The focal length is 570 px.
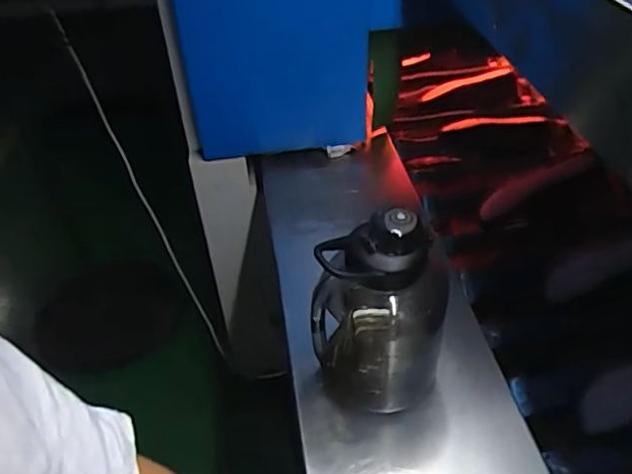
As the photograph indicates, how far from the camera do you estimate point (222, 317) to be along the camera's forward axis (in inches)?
52.51

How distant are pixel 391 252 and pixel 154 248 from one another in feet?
4.51

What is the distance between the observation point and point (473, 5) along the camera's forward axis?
588 millimetres

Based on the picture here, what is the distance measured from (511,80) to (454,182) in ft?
0.86

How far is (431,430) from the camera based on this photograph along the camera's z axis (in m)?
0.63

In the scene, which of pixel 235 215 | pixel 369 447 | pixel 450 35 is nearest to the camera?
pixel 369 447

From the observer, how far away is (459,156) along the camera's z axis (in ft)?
3.80

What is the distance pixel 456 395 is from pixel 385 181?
433 millimetres

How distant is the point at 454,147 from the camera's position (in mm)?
1142

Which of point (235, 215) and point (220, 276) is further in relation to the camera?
point (220, 276)

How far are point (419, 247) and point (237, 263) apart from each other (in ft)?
2.48

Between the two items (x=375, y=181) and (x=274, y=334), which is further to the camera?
(x=274, y=334)

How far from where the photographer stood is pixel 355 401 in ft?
2.01

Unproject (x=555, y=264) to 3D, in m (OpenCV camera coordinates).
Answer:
(0.349, 0.041, 0.834)

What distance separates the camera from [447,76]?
4.320 ft

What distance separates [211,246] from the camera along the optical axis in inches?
47.27

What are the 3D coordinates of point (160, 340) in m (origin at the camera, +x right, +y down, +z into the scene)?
(-0.514, 0.342, 1.850)

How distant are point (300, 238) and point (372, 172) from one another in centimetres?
20.5

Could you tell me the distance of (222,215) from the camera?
1123 millimetres

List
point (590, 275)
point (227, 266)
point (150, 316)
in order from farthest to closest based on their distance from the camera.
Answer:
point (150, 316)
point (227, 266)
point (590, 275)

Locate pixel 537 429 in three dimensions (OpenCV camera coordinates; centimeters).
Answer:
(26.3, 23.0, 67.4)

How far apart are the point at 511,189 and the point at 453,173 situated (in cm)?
24.4

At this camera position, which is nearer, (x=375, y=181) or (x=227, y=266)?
(x=375, y=181)
